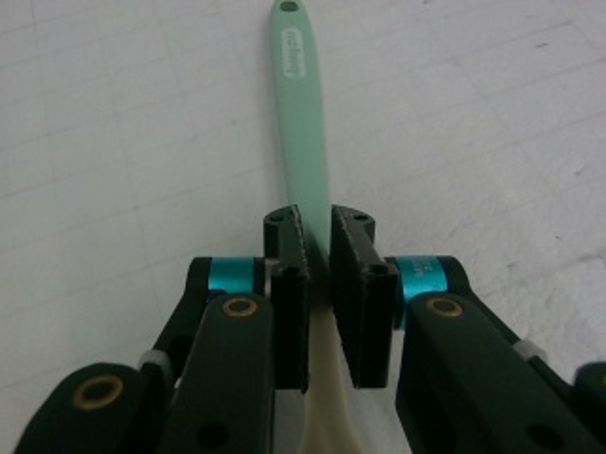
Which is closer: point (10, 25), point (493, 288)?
Point (493, 288)
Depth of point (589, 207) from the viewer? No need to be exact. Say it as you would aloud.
One hundred twenty-five millimetres
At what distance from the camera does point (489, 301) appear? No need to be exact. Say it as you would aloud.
One hundred thirteen millimetres
